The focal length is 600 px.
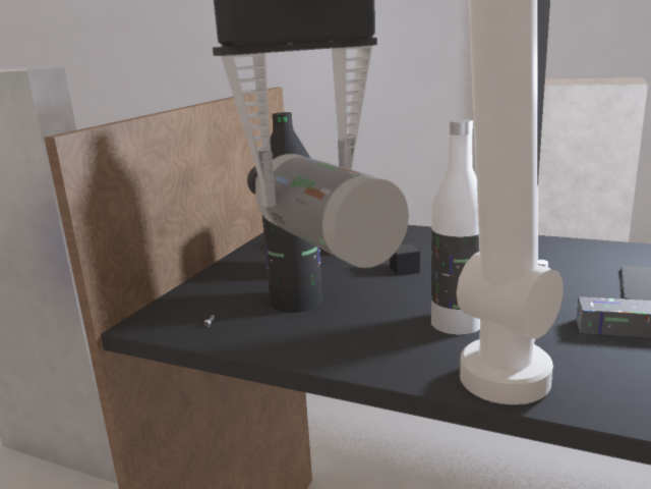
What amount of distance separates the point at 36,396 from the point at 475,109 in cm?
169.6

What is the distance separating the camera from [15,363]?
180.0 cm

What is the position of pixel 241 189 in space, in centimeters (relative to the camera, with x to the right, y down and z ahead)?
(-17.8, -11.5, 126.4)

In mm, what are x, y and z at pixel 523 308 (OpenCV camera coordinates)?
(215, 69, 647)

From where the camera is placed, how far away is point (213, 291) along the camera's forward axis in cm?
105.9

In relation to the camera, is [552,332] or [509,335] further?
[552,332]

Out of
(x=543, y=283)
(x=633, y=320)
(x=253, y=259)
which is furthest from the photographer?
(x=253, y=259)

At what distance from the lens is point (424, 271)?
1.093 metres

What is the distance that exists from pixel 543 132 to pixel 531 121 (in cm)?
189.5

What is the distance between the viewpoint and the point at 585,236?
241.3 cm

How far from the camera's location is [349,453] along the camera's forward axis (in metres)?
1.866

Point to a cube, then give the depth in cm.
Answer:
(405, 260), 107.2 cm

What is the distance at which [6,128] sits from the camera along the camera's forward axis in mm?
1485

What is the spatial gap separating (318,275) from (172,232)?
289 mm

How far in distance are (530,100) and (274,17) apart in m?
0.302

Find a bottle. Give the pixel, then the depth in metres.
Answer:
(336,209), 0.389 metres

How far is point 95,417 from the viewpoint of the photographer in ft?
5.666

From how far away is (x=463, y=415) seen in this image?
2.321 feet
